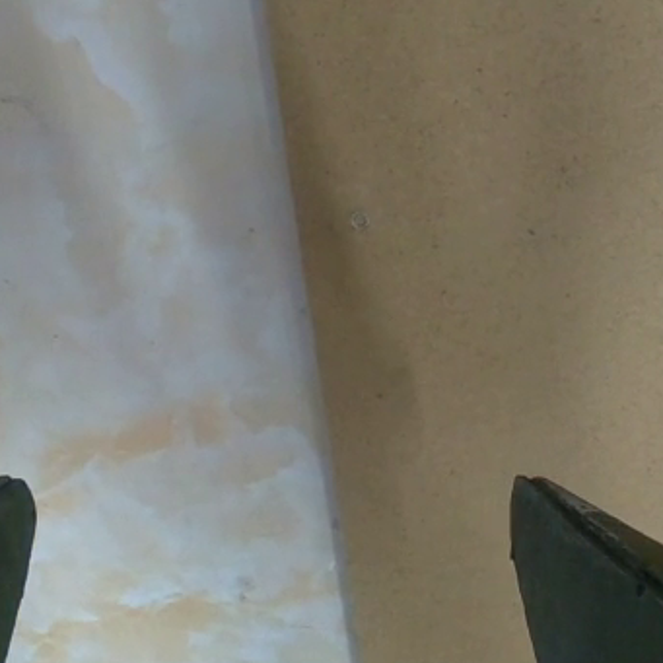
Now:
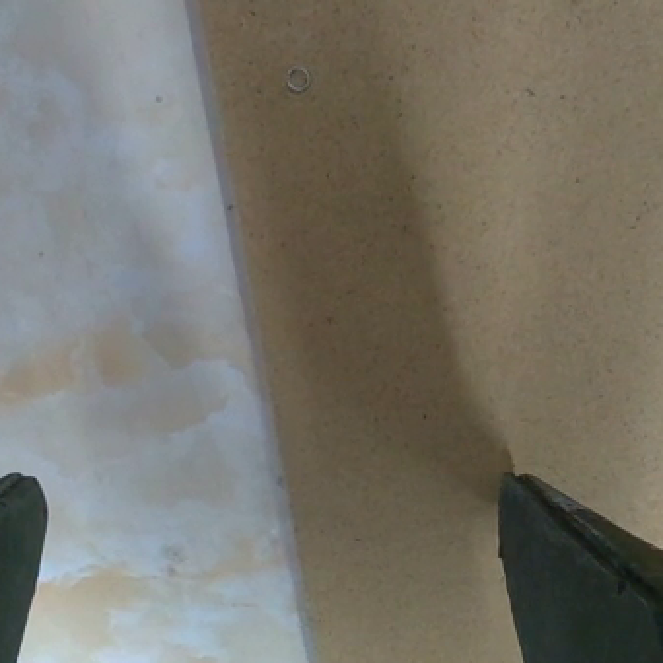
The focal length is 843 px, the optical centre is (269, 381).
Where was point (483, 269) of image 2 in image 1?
[497, 359]
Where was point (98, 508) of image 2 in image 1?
[185, 545]
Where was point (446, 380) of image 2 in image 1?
[468, 444]
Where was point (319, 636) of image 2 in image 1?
[363, 653]
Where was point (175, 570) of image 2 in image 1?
[246, 597]
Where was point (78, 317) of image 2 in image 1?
[180, 392]
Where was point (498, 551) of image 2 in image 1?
[510, 580]
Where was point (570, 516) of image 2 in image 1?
on the gripper
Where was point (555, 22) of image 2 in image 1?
[549, 184]
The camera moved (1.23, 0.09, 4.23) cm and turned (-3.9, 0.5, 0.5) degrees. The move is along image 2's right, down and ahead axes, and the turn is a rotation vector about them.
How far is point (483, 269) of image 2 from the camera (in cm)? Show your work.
Same point in image 1: (497, 359)
Lens distortion: small
Corrected for the turn = (497, 359) rotated by (3.9, -0.5, -0.5) degrees = (490, 300)
Parallax in y = 300 - 269 = 31 px
Pixels from centre = 300 - 381 = -81 px
Depth = (focal length × move down - pixels from centre × move ahead) / parallax = (843 × 0.09 - (-81) × 4.23) / 31 = (75.87 - (-342.63)) / 31 = 418.5 / 31 = 13.5 cm
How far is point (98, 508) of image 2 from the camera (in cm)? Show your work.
Same point in image 1: (185, 545)
Lens distortion: small
Corrected for the turn = (185, 545) rotated by (3.9, -0.5, -0.5) degrees = (180, 487)
Parallax in x = 180 - 98 = 82 px
Pixels from centre = 180 - 269 = -89 px
Depth = (focal length × move right - pixels from centre × move ahead) / parallax = (843 × 1.23 - (-89) × 4.23) / 82 = (1036.89 - (-376.47)) / 82 = 1413.36 / 82 = 17.2 cm
